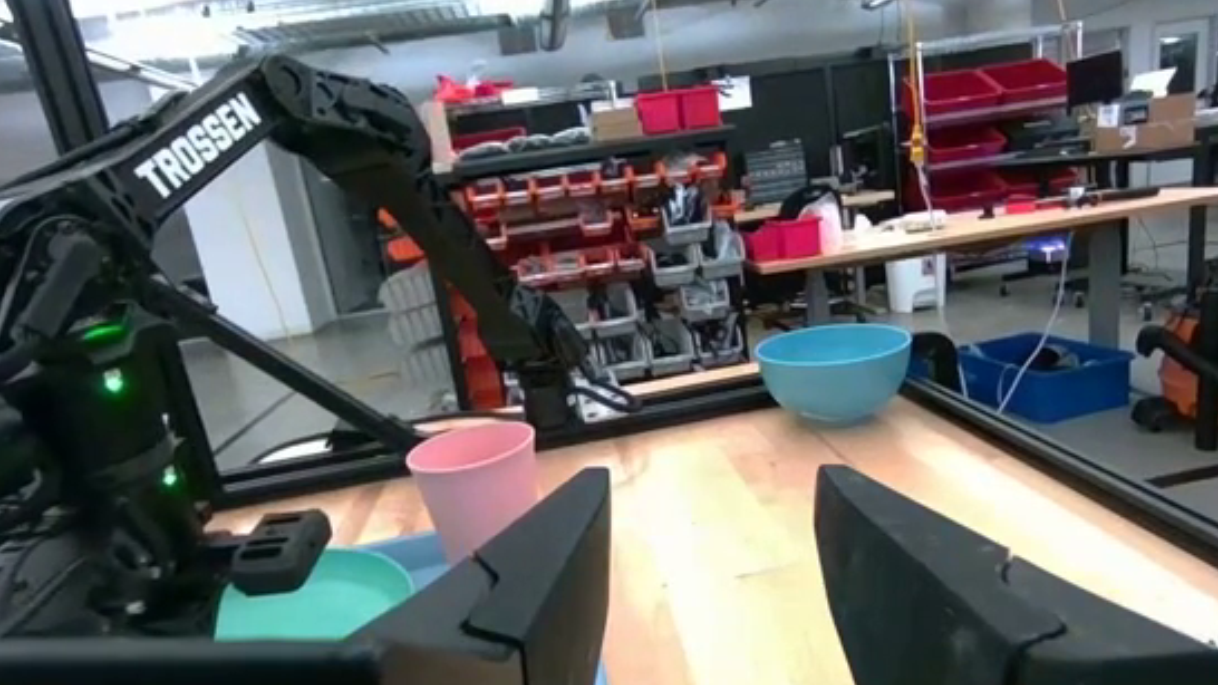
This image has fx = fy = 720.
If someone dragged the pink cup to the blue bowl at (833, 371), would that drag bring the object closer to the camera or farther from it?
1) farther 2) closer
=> 1
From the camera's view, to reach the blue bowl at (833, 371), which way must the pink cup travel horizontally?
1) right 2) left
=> 1
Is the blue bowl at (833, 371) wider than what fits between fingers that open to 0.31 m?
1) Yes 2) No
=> 2
